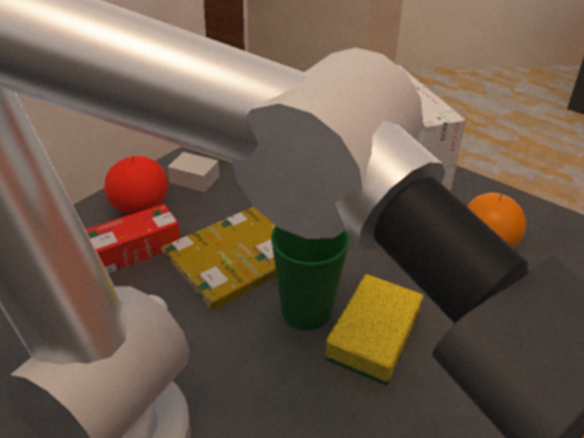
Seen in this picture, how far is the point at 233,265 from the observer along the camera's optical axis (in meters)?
0.727

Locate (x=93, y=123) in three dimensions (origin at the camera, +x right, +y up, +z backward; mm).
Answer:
(-354, 174, -1056)

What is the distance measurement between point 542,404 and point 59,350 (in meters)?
0.333

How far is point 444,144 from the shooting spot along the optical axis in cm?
63.9

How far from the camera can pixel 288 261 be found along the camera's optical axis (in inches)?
23.29

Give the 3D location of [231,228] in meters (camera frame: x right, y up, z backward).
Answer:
(-0.079, -0.011, -0.780)

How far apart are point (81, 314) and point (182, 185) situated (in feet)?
1.497

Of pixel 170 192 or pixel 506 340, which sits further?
pixel 170 192

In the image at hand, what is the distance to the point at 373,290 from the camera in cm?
67.1

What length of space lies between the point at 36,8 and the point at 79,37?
29 millimetres

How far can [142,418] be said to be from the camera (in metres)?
0.503

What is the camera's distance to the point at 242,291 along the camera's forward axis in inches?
27.79

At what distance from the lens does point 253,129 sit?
0.343 m

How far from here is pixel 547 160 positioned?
267.8 centimetres

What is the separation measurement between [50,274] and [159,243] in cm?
33.5
